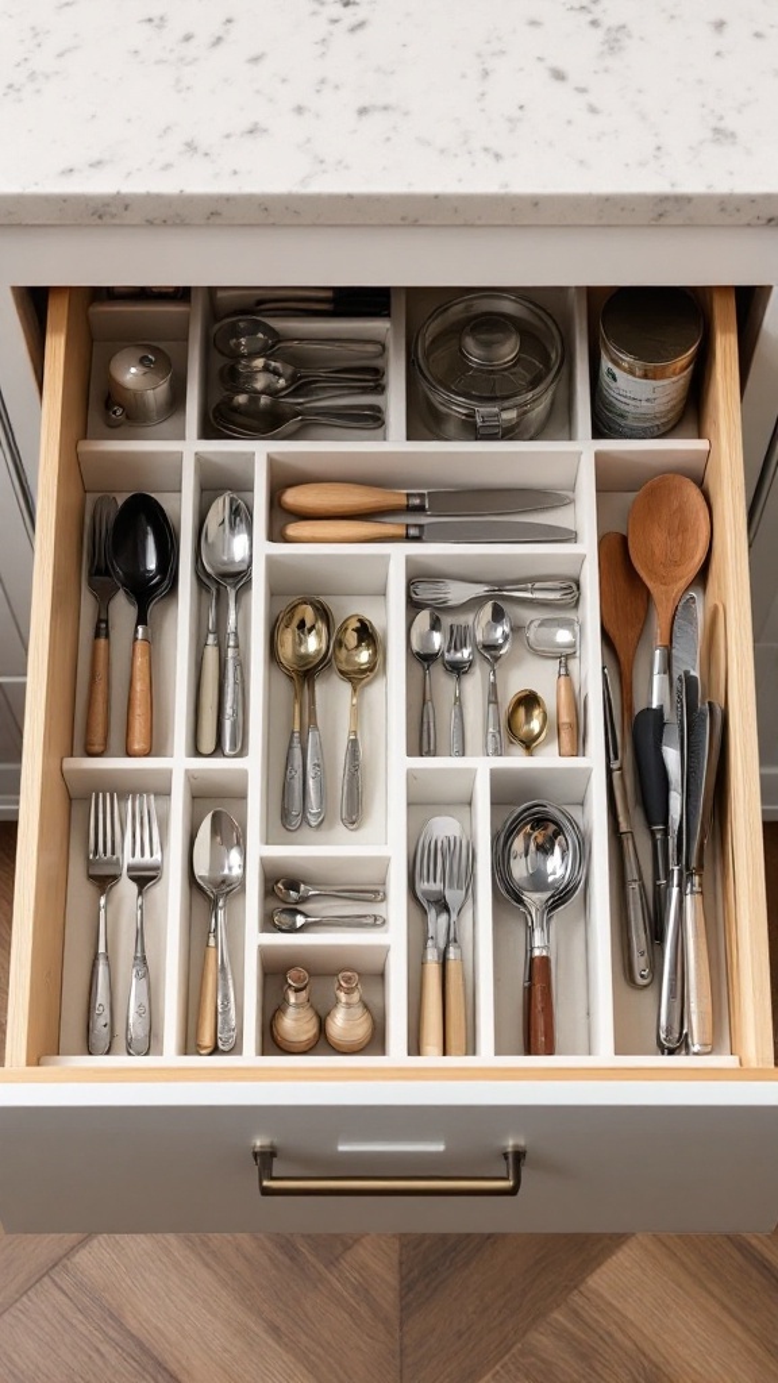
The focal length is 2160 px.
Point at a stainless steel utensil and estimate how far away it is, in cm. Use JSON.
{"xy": [630, 859], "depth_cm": 157.5}
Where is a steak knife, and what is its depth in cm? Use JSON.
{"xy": [411, 503], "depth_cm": 165.6}
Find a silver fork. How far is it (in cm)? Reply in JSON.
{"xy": [142, 878], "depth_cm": 159.3}
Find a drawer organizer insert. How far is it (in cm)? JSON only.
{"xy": [385, 715], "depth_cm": 166.9}
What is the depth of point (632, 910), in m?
1.571
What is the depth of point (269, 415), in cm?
168.7
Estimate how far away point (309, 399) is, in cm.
169.2
